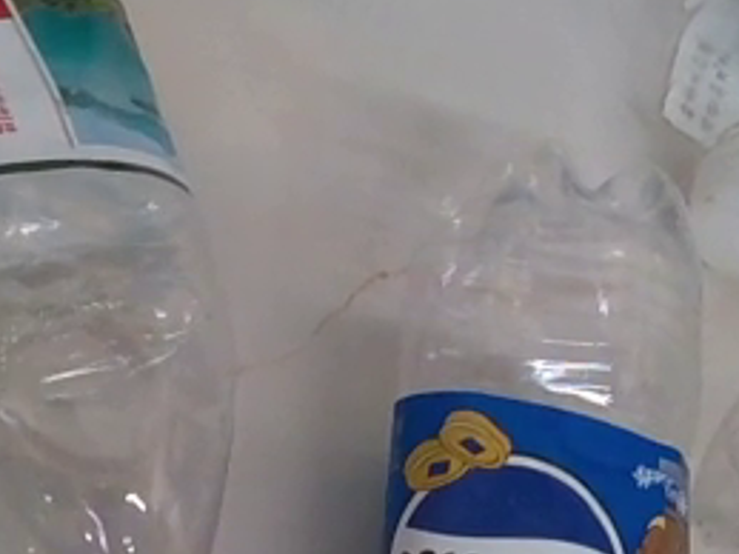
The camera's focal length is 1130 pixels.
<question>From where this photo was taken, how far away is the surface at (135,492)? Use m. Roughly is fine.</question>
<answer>roughly 0.20 metres</answer>
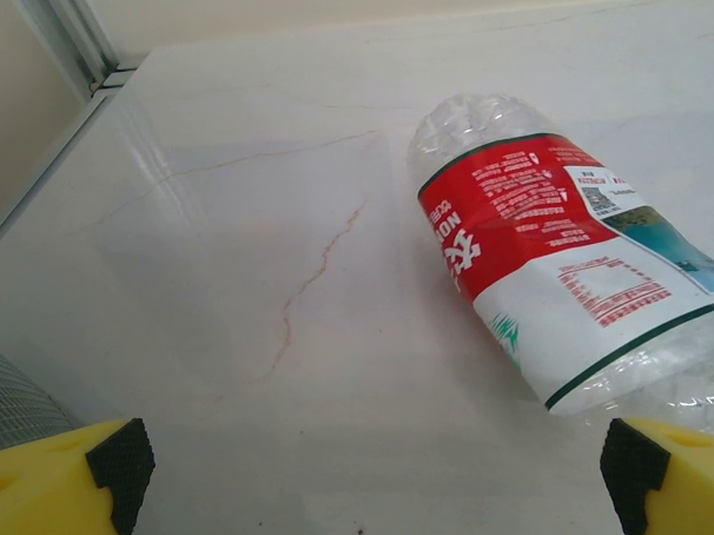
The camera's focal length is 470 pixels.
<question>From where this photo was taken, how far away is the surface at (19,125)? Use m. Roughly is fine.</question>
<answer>roughly 0.38 metres</answer>
